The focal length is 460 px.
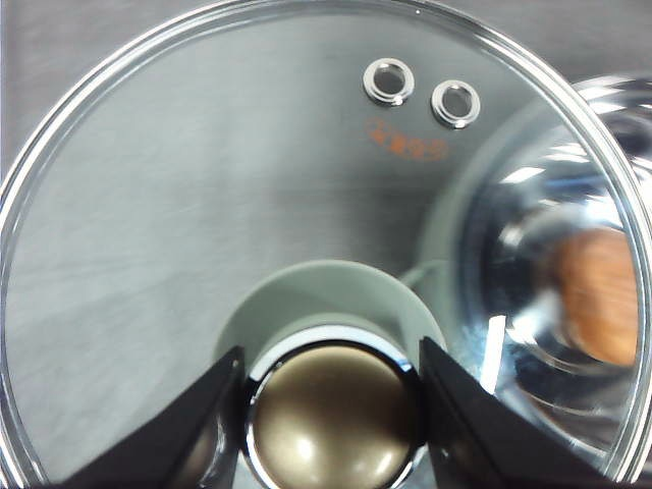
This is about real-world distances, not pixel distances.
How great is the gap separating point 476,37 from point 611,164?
70 millimetres

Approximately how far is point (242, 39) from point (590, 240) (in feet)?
1.174

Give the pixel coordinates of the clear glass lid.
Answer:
[205,204]

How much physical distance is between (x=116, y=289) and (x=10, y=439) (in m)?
0.291

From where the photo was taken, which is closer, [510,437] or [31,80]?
[510,437]

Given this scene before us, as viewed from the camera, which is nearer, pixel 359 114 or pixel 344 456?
pixel 344 456

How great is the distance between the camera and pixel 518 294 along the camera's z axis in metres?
0.345

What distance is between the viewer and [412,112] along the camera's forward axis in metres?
0.432

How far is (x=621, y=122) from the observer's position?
302 mm

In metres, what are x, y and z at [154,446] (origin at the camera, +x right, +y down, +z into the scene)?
(-0.025, 0.028, 0.064)

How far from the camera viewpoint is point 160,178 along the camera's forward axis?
1.449 feet

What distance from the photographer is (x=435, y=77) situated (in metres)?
0.435

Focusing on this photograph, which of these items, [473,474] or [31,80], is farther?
[31,80]

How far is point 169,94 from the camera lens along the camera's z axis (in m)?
0.452

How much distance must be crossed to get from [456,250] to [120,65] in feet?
0.658

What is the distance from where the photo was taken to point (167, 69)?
0.456 m

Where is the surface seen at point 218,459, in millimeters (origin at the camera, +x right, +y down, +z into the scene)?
(-20, 35, 75)

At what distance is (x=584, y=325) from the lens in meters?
0.325
